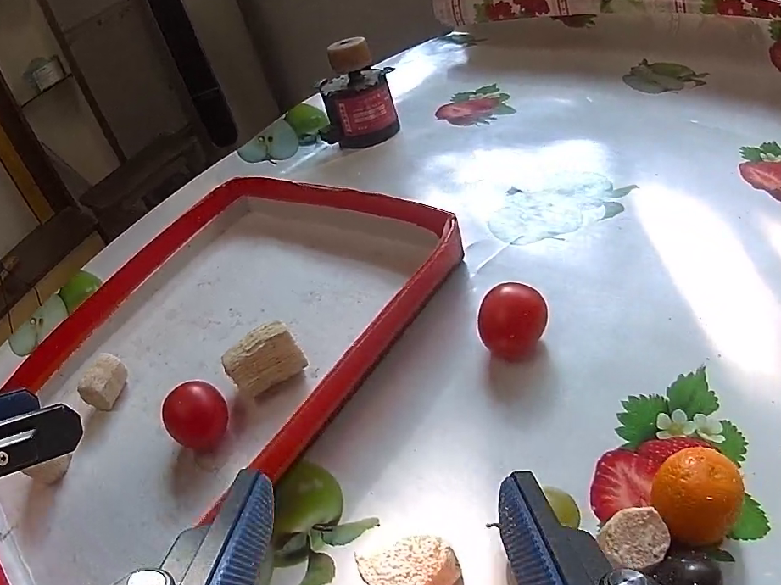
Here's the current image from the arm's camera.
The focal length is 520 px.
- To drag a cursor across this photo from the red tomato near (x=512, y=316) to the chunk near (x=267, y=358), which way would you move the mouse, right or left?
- Left.
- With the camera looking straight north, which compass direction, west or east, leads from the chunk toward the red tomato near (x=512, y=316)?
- East.
